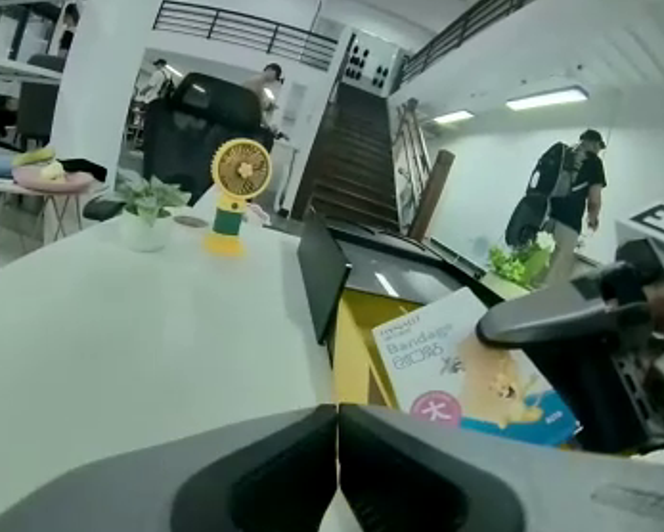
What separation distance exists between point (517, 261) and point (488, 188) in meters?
4.149

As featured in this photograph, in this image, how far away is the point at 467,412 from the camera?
15.2 centimetres

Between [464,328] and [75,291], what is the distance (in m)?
0.309

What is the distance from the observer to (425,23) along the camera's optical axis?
538.8 cm

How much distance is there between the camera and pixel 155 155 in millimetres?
945

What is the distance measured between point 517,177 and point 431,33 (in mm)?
4983

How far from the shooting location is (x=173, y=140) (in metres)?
0.961

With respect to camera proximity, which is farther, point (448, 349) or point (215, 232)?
point (215, 232)

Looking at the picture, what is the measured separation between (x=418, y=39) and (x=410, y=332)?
8.195 metres

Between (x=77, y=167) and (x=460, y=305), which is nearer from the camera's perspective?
(x=460, y=305)

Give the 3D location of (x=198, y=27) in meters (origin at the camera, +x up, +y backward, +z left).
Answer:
(5.266, -5.010, 2.997)

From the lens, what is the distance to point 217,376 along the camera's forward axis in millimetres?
185

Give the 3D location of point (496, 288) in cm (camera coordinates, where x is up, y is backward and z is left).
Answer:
(-3.9, -46.1, -28.6)

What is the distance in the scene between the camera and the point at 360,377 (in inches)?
6.69

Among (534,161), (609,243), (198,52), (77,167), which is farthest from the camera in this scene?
(198,52)

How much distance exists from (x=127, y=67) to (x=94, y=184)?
632 millimetres

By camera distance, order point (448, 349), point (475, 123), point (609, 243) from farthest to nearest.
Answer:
point (475, 123), point (609, 243), point (448, 349)

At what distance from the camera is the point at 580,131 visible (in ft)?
7.939

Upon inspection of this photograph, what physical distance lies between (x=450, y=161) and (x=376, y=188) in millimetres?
1200

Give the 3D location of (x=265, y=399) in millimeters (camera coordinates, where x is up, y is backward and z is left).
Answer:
(-89, -181, 45)

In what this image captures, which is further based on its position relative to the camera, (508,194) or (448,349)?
(508,194)

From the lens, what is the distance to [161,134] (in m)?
0.935

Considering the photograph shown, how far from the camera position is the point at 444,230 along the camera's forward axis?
4.803 meters
